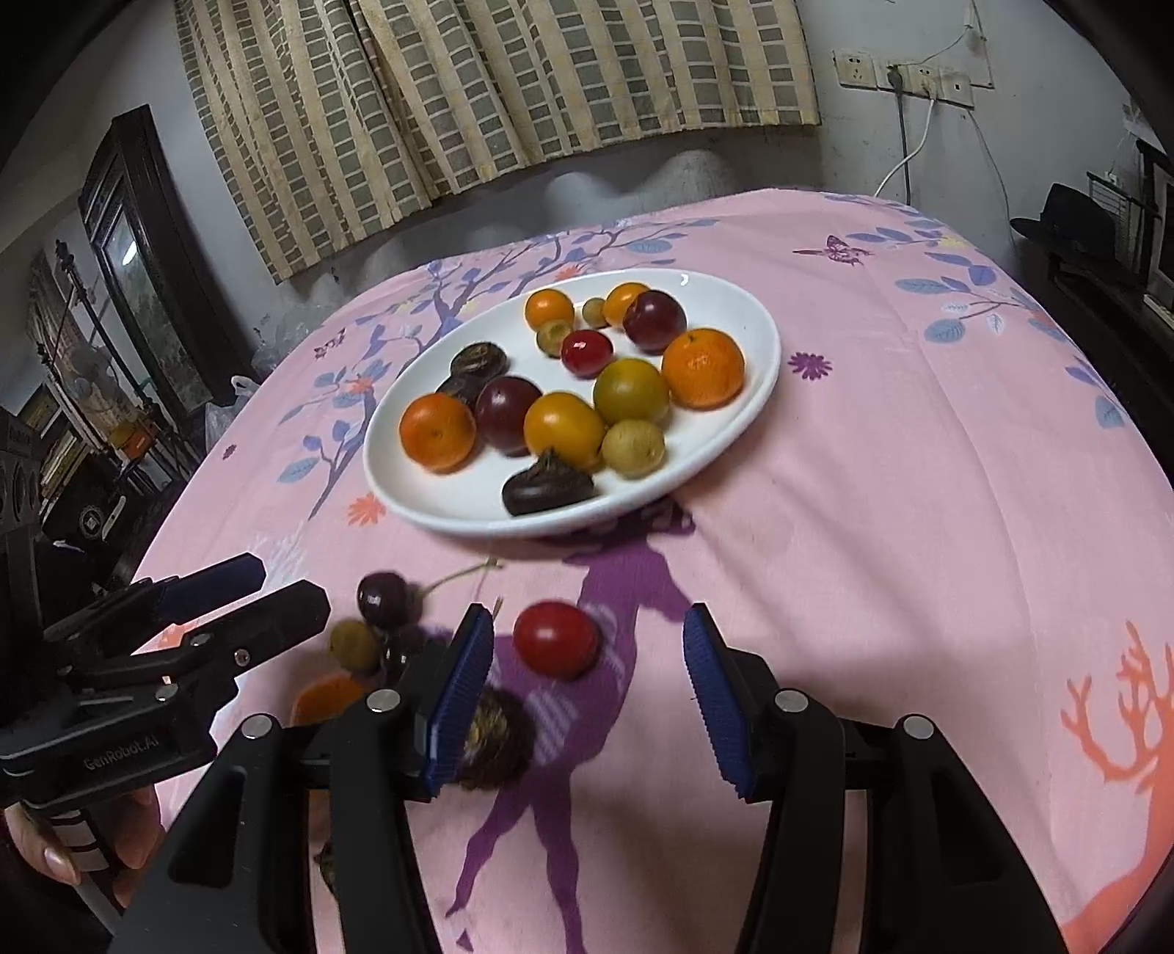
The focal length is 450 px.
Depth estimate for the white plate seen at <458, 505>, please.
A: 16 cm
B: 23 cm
B

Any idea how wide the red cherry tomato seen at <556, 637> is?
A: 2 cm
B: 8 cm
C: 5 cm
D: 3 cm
D

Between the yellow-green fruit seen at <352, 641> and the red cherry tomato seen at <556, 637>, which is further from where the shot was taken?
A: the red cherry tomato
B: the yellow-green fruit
B

